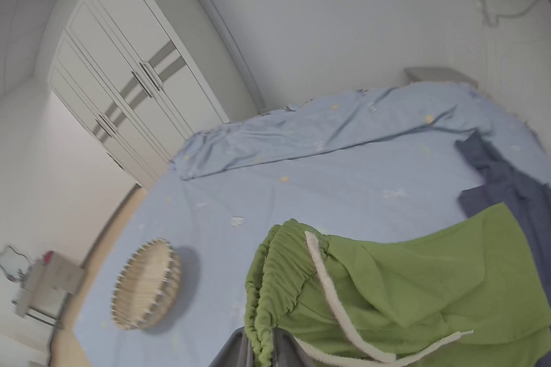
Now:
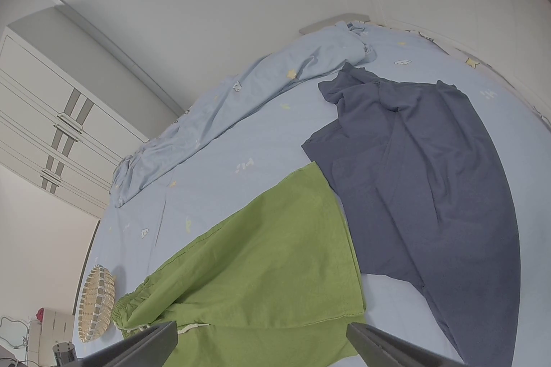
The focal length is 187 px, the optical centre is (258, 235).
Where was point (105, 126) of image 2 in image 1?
[189, 92]
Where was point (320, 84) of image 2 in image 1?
[457, 142]
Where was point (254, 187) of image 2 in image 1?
[410, 223]
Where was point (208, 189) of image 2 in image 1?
[344, 204]
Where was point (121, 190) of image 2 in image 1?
[194, 163]
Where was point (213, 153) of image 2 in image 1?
[343, 165]
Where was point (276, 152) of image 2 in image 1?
[428, 195]
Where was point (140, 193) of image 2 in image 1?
[223, 174]
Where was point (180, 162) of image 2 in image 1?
[289, 158]
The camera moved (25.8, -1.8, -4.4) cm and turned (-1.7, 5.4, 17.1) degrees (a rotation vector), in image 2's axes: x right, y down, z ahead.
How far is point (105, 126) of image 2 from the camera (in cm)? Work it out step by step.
Same point in image 1: (189, 92)
Lens distortion: too large to triangulate
Depth by eye ≈ 93.6 cm
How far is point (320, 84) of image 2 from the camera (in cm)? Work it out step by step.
Same point in image 1: (457, 142)
Lens distortion: too large to triangulate
Depth by eye ≈ 40.3 cm
